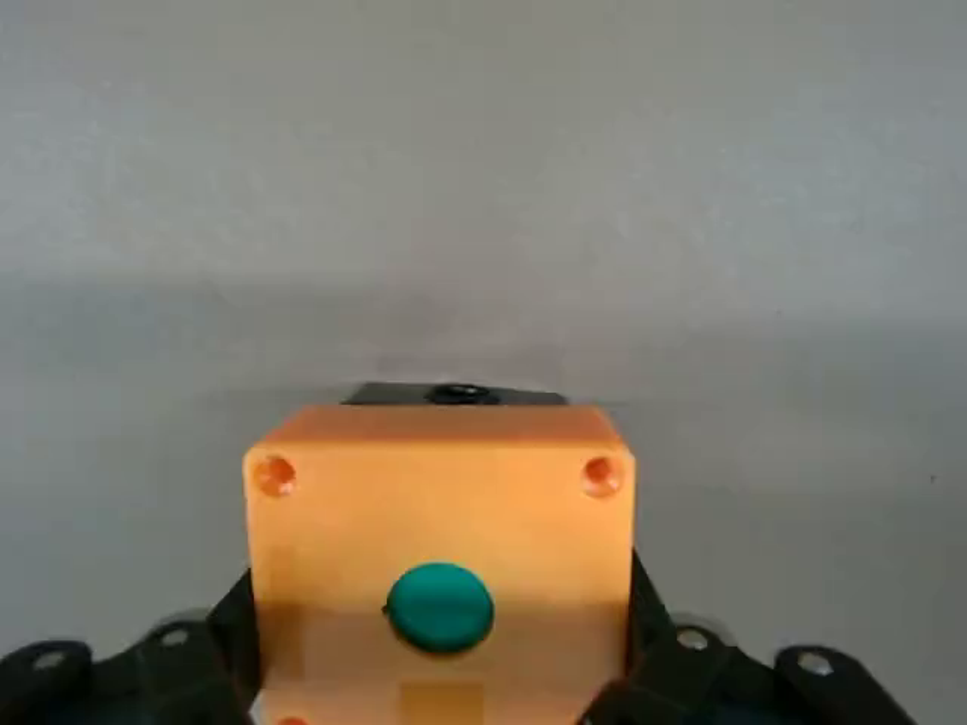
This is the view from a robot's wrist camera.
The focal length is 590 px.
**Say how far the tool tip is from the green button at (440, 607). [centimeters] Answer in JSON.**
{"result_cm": 4}

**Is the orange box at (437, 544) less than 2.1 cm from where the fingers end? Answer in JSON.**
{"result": false}

